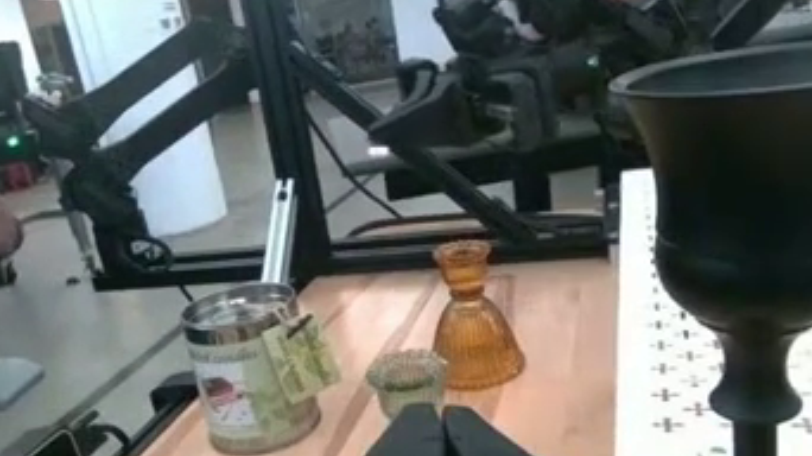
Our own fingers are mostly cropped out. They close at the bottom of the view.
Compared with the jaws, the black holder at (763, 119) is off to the right.
